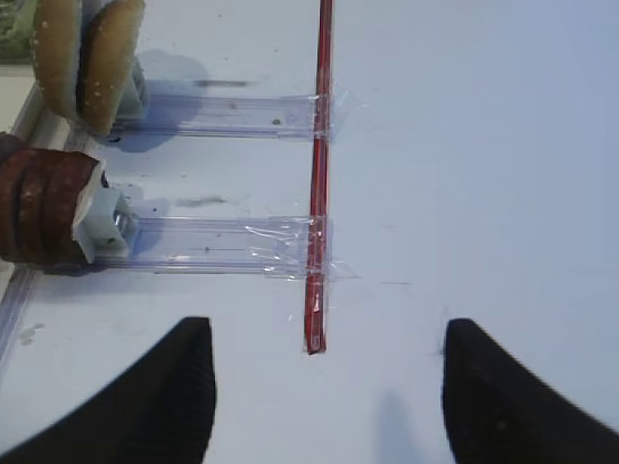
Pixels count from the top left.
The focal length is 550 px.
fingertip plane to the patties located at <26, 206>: 5.8 in.
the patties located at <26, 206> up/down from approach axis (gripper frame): 0.9 in down.
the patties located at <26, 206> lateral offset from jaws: 5.6 in left.
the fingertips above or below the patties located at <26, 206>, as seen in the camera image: Below.
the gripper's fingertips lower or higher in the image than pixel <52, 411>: Higher.
